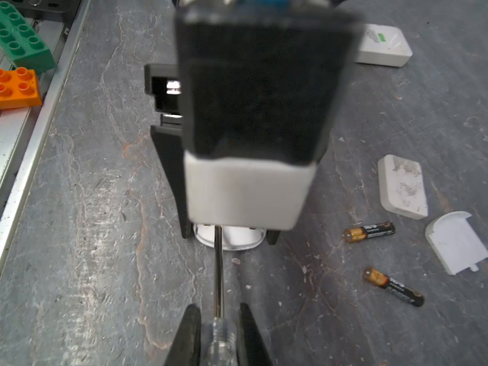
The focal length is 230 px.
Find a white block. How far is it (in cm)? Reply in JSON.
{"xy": [403, 199], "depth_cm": 20.3}
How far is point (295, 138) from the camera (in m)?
0.04
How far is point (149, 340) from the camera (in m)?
0.15
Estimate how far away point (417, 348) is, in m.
0.17
